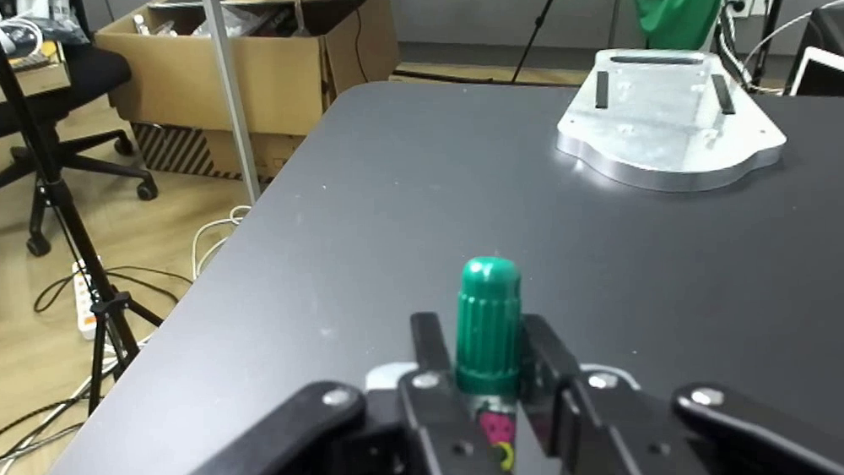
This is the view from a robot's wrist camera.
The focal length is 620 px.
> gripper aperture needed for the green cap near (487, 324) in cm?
Approximately 1.6 centimetres.
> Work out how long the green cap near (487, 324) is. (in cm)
3.5 centimetres end to end.
